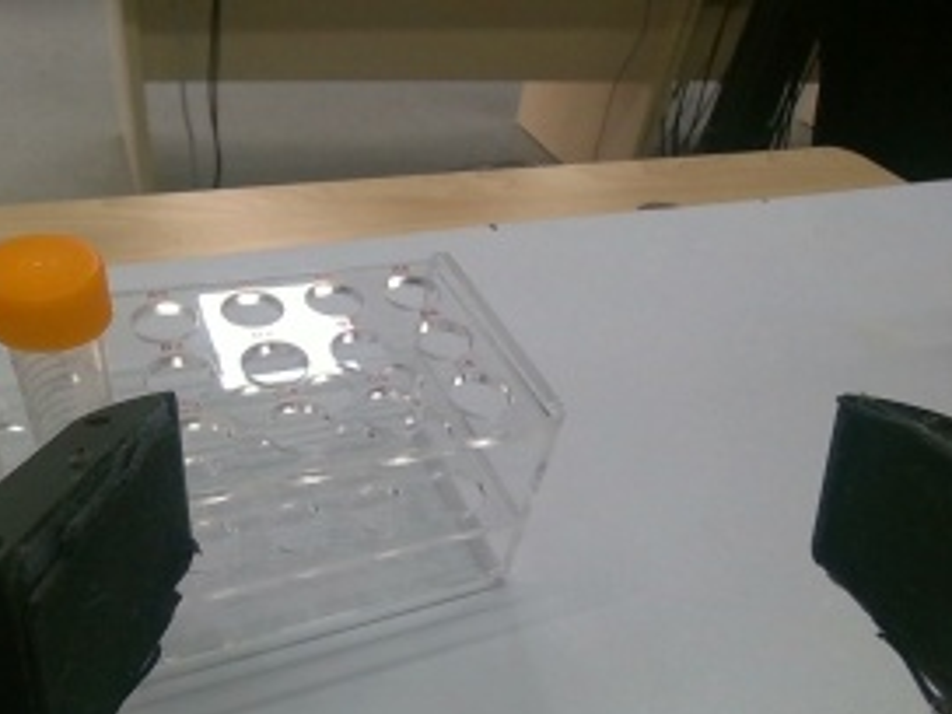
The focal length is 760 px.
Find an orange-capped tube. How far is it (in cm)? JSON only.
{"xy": [40, 274], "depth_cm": 12.7}
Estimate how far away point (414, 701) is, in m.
0.209
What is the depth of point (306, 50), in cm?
142.5
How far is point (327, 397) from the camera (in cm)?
19.2
